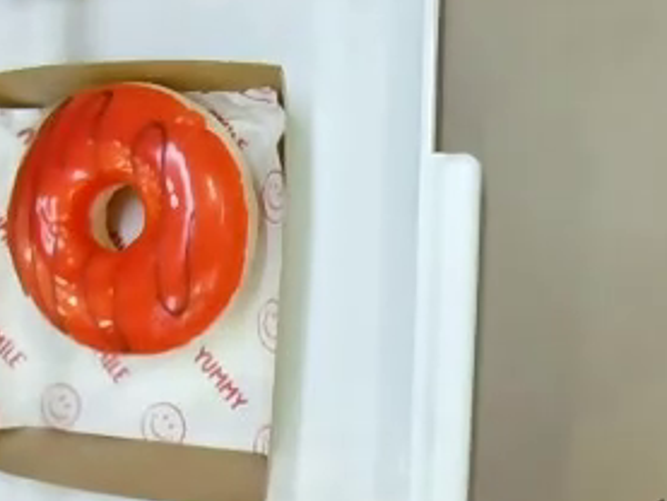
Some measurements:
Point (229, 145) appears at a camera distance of 0.28 m.
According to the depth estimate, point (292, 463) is 0.30 m from the camera.
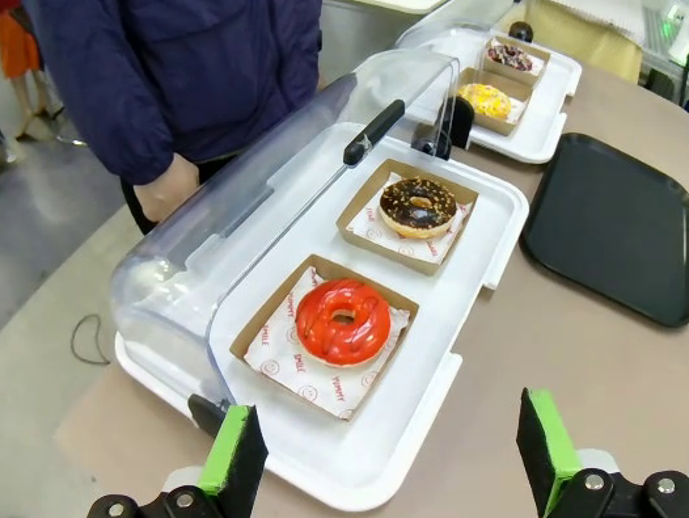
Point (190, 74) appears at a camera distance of 0.53 m.
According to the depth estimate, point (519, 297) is 0.52 m from the camera.
